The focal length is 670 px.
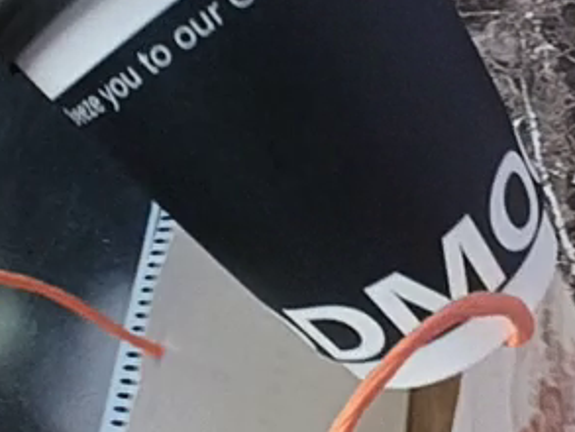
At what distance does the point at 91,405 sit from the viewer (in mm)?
492

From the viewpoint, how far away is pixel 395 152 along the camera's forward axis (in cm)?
11.0

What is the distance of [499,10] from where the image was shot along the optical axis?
0.585 m

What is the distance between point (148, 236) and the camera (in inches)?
21.83

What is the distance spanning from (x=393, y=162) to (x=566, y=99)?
47.3 cm

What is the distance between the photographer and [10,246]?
58.5 cm

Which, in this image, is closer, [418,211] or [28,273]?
[418,211]

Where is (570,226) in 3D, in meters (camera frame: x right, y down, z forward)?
(0.209, 0.011, 0.470)

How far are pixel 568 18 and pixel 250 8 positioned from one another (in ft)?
1.825

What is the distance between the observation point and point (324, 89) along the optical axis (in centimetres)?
10.2

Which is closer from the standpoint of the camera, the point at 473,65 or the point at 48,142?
the point at 473,65

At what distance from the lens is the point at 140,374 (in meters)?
0.489

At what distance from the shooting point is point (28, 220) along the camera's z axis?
0.594 m

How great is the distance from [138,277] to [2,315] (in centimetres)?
13.4

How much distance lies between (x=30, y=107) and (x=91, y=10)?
630 mm

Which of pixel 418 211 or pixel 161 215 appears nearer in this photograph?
pixel 418 211

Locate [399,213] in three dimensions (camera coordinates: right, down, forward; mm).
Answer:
(19, 0, 114)

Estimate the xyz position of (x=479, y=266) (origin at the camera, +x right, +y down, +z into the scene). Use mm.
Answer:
(36, 10, 123)

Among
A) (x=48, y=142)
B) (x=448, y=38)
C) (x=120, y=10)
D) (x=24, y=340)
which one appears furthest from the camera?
(x=48, y=142)

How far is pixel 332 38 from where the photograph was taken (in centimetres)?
10.0

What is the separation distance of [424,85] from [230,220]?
0.041m

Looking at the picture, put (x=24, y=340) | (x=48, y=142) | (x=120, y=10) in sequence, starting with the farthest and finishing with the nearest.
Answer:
(x=48, y=142) → (x=24, y=340) → (x=120, y=10)
